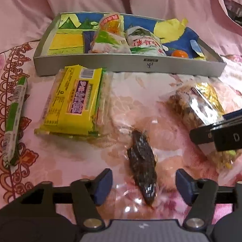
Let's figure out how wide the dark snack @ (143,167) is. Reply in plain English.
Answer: Measured across, the dark snack @ (143,167) comes to 2.6 cm.
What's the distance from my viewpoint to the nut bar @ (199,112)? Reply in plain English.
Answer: Seen from the camera, the nut bar @ (199,112) lies at a depth of 20.6 cm.
